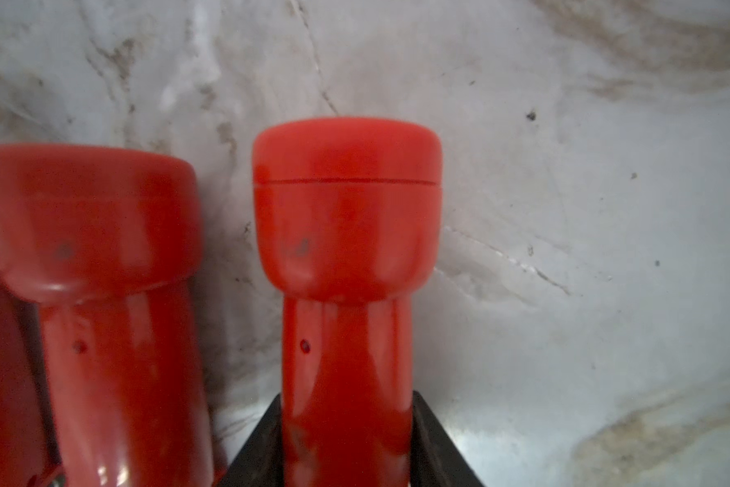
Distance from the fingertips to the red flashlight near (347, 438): 3 cm.
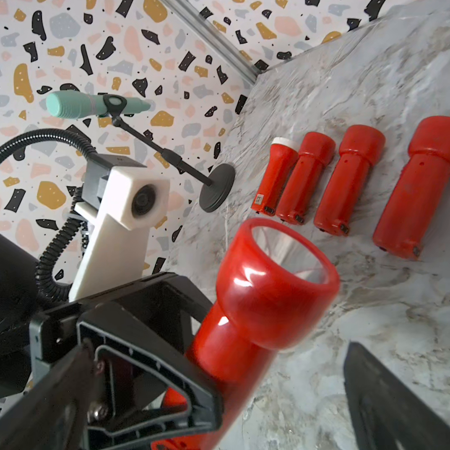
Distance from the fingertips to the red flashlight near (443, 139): 27 cm.
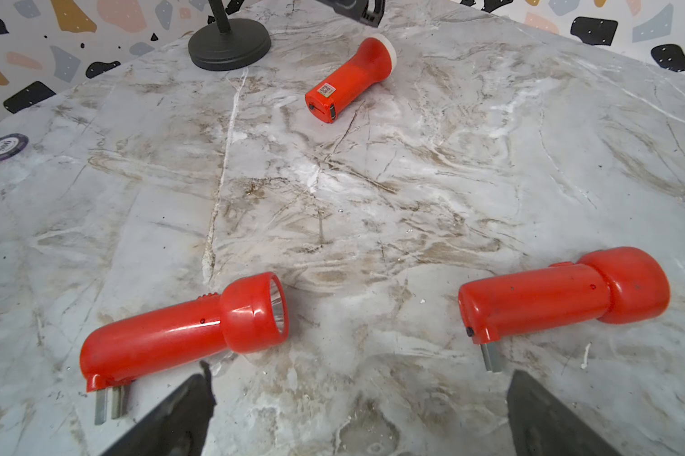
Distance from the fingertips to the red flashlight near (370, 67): 33 cm.
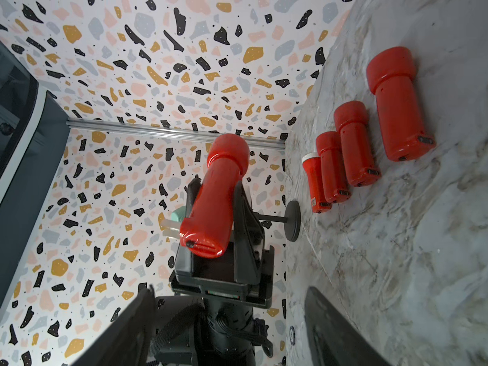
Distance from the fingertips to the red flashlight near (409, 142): 23 cm.
